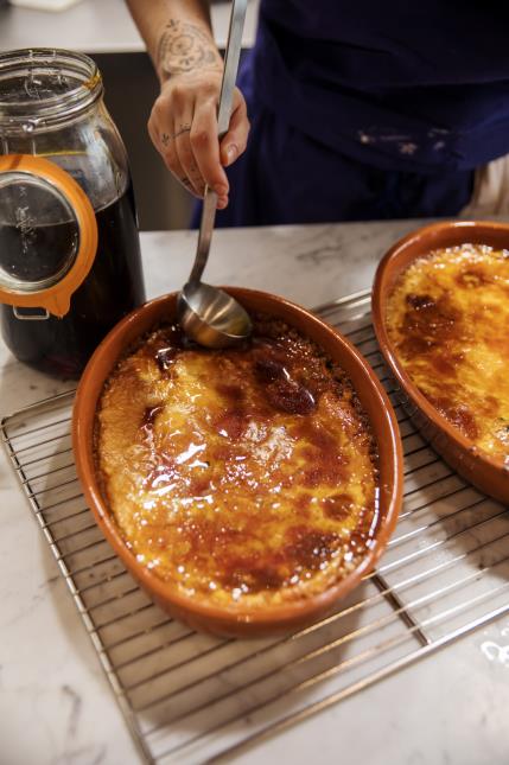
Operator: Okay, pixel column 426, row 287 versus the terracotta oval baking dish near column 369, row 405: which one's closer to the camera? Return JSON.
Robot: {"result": "terracotta oval baking dish near column 369, row 405"}
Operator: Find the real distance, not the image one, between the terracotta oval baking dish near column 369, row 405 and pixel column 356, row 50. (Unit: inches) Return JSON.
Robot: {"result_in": 13}
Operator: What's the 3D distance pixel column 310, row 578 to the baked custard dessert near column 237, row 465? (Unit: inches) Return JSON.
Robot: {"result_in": 4}
